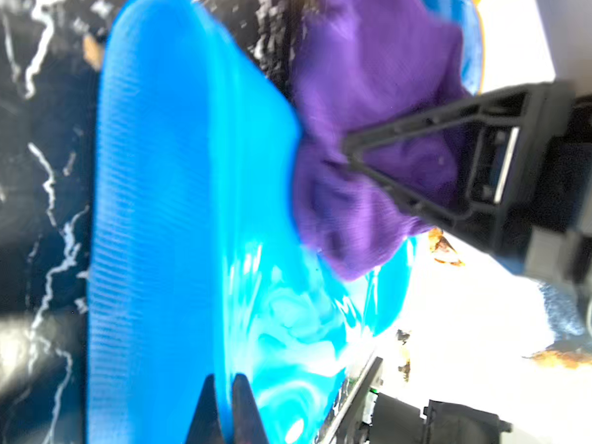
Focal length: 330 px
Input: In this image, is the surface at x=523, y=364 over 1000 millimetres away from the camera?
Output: no
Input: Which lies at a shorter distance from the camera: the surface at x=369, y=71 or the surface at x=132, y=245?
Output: the surface at x=132, y=245
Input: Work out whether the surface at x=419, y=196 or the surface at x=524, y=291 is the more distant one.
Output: the surface at x=524, y=291
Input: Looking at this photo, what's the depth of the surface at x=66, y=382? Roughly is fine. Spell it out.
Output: eighty-three millimetres
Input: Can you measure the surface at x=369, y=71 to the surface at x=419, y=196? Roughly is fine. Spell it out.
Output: fifty-five millimetres
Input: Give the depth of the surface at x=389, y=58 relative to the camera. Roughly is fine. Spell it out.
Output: one hundred forty-eight millimetres
